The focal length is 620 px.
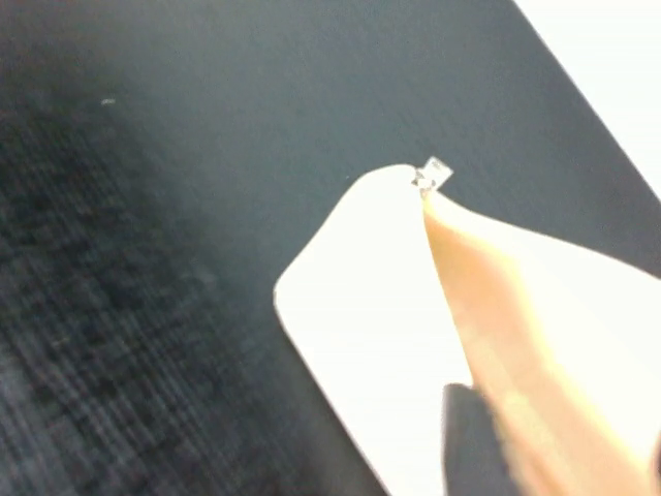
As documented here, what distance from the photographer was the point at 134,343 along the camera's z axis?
0.696 feet

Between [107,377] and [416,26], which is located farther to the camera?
[416,26]

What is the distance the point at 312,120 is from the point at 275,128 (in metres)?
0.016

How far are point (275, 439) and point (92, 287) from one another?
81 mm

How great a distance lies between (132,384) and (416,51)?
7.05 inches

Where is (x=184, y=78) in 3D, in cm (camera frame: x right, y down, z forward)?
(-5.3, -6.9, 24.2)

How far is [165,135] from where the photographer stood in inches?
9.27

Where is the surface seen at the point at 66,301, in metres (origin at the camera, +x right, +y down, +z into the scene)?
(-0.086, 0.016, 0.210)

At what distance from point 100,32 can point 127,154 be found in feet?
0.165

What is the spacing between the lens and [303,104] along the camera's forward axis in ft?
0.825

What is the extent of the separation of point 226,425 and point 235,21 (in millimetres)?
158

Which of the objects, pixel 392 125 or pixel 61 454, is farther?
pixel 392 125

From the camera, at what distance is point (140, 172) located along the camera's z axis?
22.9 cm

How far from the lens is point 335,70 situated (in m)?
0.259

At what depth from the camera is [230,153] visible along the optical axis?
23.4cm

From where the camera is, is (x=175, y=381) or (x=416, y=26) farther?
(x=416, y=26)

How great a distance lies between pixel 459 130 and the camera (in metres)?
0.267

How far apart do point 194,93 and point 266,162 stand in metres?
0.040

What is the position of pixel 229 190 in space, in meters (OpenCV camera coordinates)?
(-0.034, -0.024, 0.230)

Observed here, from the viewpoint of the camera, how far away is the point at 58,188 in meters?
0.218

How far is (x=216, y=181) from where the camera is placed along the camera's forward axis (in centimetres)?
23.0
